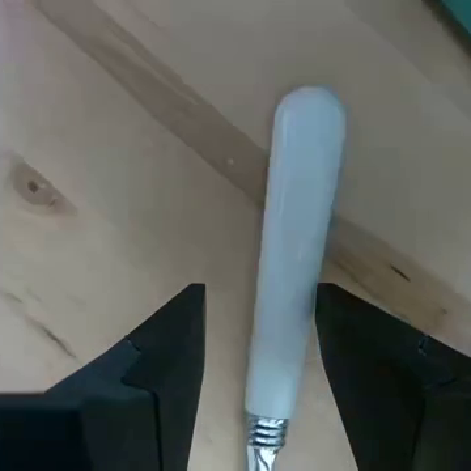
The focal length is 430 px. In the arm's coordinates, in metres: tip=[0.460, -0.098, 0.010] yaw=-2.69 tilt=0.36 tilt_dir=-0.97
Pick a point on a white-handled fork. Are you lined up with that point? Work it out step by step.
White-handled fork: pixel (297, 224)
Where the gripper would land: (272, 302)
Offset right in the image ≈ 0.006 m
Offset up in the image ≈ 0.022 m
Image right, in the arm's axes = (cos(yaw), sin(yaw)) = (cos(-2.69), sin(-2.69)) = (-0.900, -0.436)
Image up, in the arm's axes = (-sin(yaw), cos(yaw)) = (0.436, -0.900)
Move = offset right × image right + offset up × image up = 0.006 × (-0.900, -0.436) + 0.022 × (0.436, -0.900) = (0.004, -0.022) m
New position = tip + move = (0.460, -0.098) + (0.004, -0.022) = (0.464, -0.120) m
Distance to move = √(0.004² + (-0.022)²) = 0.022 m
Lined up (within 0.02 m)? 0.022 ≥ 0.02, so no
